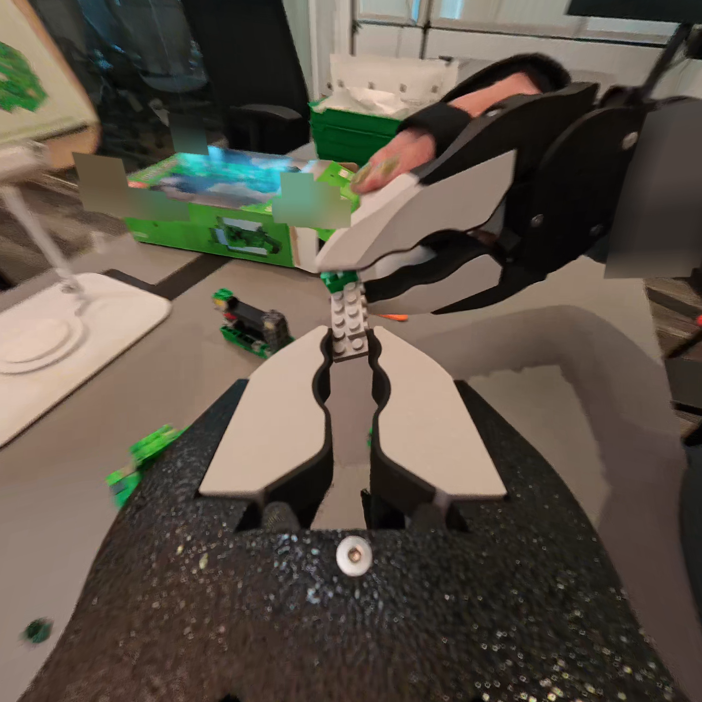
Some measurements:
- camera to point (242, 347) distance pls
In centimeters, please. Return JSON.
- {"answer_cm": 33.3}
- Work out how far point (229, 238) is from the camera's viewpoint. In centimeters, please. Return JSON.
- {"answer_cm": 41.6}
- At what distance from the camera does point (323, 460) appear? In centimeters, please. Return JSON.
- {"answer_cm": 7.0}
